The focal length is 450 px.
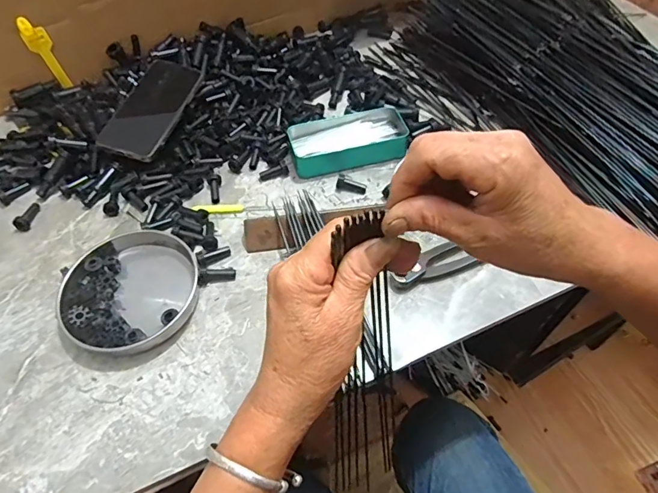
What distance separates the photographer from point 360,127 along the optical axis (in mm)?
622

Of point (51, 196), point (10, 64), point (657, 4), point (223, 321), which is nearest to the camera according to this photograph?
point (223, 321)

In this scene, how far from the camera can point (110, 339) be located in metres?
0.441

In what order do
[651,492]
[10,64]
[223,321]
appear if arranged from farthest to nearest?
1. [651,492]
2. [10,64]
3. [223,321]

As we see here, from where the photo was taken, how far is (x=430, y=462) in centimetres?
60.0

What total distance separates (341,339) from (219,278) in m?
0.273

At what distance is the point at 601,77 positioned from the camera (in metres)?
0.575

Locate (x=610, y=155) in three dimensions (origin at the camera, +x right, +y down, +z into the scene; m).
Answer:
(0.339, -0.110, 0.541)

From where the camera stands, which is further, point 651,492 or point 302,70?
point 651,492

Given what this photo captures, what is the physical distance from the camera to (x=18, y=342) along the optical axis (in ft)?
1.506

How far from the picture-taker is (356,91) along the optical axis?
0.676m

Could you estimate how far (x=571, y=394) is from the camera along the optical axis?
1.216m

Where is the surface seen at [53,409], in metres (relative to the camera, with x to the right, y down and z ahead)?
(-0.256, 0.152, 0.417)

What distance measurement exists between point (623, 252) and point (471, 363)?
965mm

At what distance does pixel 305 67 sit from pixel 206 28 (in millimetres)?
175

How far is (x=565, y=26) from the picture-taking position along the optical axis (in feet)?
2.044

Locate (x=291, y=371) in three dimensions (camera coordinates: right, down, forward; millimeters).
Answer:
(-21, 70, 252)

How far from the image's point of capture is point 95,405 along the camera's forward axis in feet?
1.374

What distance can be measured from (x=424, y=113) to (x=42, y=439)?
0.598 metres

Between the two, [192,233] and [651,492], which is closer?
[192,233]

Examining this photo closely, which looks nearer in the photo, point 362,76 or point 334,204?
point 334,204

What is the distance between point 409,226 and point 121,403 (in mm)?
332

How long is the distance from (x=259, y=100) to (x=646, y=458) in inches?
49.70
